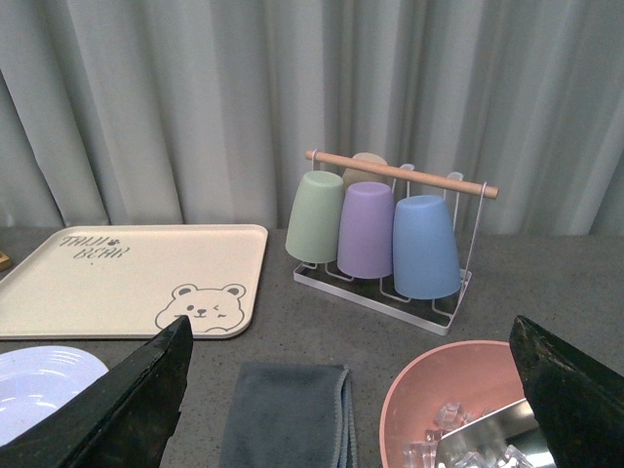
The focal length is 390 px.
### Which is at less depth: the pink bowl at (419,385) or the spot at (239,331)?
pink bowl at (419,385)

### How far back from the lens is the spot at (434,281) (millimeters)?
436

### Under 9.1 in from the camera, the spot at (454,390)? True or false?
false

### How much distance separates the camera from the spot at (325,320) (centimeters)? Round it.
51

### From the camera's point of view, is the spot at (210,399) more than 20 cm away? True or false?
true

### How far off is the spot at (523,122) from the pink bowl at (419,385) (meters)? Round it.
0.49

